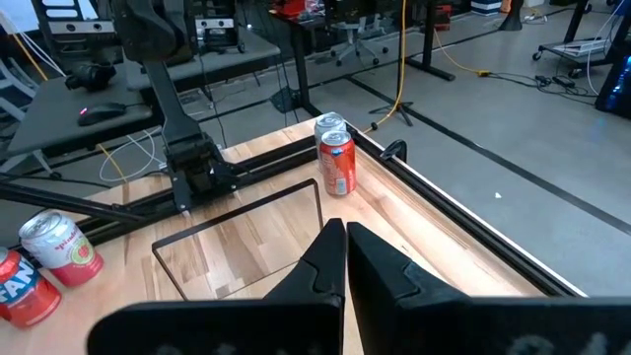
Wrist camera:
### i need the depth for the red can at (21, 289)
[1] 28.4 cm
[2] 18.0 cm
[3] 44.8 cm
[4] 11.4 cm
[3]

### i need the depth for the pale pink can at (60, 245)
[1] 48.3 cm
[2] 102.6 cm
[1]

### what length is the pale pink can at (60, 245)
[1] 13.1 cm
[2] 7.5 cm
[1]

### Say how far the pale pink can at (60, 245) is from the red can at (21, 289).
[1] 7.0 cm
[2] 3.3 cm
[1]

